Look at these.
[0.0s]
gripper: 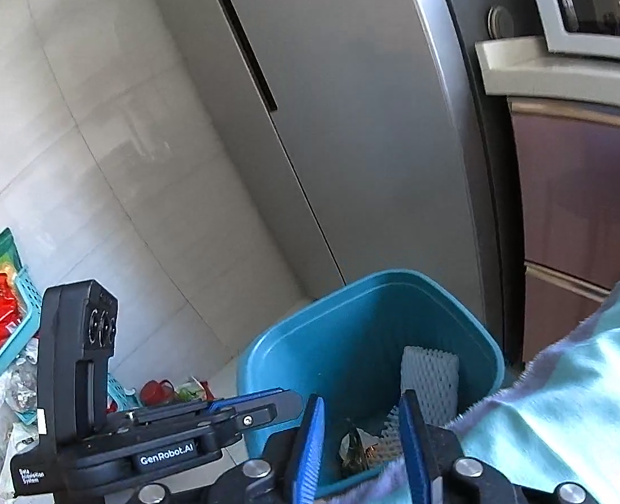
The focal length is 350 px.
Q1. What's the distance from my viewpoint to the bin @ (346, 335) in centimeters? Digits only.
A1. 35.0

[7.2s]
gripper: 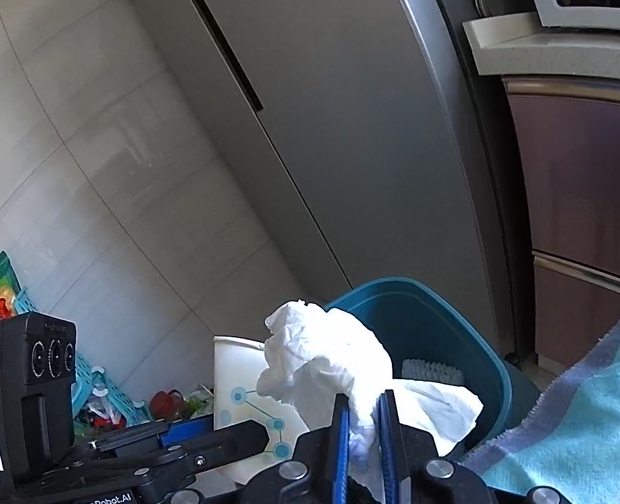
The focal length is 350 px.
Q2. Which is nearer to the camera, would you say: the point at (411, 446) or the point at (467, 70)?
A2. point at (411, 446)

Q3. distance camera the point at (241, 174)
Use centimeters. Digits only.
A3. 112.0

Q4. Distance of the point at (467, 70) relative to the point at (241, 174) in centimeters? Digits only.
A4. 83.1

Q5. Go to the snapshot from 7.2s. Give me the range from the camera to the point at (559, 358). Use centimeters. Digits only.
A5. 60.3

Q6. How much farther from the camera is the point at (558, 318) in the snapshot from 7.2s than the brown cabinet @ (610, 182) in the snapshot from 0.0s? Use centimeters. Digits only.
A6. 20.1

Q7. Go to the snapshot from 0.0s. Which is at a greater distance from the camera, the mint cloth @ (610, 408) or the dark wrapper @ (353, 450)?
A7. dark wrapper

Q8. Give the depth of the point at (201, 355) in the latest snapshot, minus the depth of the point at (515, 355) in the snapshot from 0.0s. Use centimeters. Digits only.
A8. 57.2

